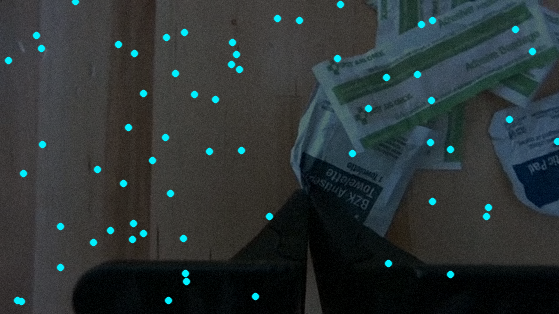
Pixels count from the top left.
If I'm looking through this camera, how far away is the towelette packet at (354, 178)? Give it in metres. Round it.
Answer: 0.09 m
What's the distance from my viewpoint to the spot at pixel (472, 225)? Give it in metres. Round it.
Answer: 0.10 m
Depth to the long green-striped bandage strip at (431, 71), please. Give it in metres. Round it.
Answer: 0.09 m
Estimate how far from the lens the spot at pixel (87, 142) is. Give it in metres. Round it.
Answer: 0.09 m
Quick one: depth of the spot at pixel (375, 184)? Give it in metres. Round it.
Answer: 0.09 m
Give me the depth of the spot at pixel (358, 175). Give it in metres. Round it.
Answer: 0.09 m
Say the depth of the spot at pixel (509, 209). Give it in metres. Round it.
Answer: 0.10 m
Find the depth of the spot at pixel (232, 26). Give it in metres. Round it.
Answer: 0.09 m
